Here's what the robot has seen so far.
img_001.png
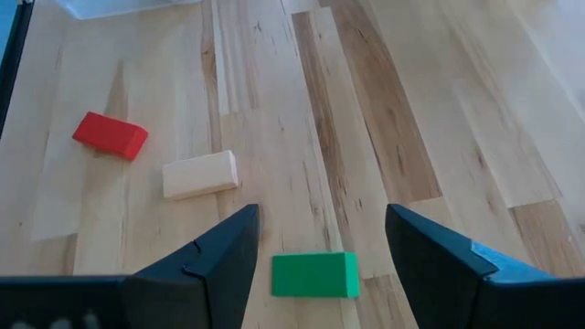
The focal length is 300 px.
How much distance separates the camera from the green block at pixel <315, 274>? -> 0.211 meters
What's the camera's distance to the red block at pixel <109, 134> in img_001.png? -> 0.272 meters
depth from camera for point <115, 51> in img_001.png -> 0.332 meters
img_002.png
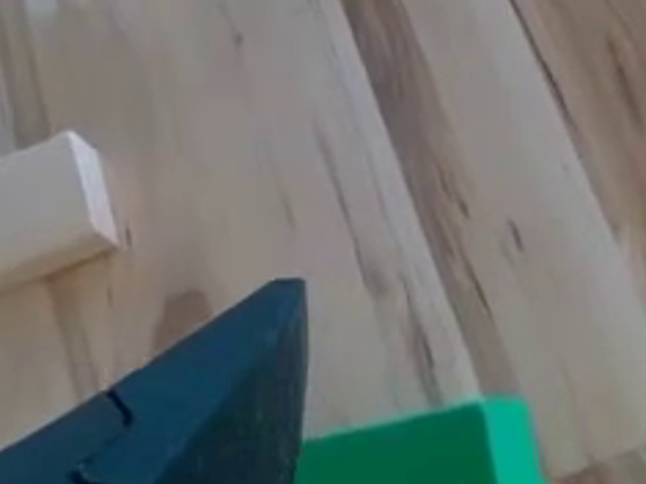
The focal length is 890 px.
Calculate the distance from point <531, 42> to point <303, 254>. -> 0.084 meters
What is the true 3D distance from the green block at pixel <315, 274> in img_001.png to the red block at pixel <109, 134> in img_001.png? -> 0.224 meters
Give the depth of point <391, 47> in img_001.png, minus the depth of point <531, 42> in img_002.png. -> 0.063 meters
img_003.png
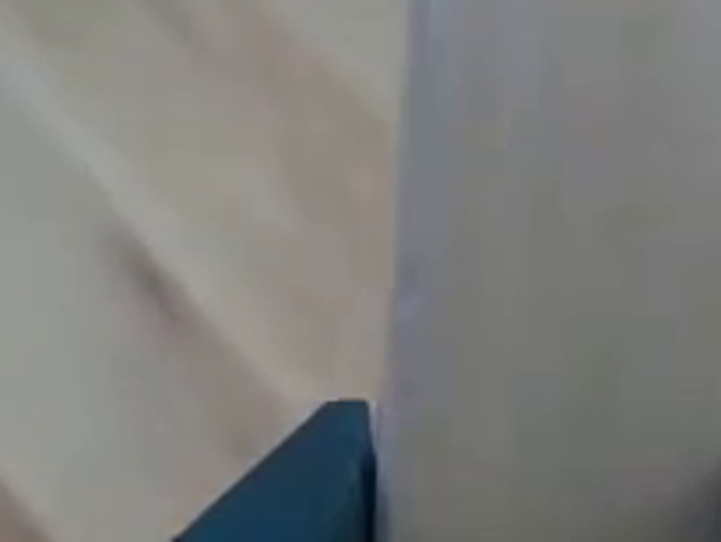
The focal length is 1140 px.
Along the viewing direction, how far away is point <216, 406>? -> 0.197 meters
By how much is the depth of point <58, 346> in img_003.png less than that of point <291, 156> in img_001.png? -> 0.067 meters
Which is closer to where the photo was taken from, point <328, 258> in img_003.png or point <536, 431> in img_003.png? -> point <536, 431> in img_003.png
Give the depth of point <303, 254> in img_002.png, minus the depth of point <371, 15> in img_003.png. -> 0.033 meters
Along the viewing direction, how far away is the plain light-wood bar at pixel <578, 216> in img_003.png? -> 0.088 meters
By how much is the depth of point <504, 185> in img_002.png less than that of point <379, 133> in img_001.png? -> 0.038 meters
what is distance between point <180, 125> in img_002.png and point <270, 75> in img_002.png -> 0.028 meters
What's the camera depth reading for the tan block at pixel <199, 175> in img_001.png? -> 0.250 meters
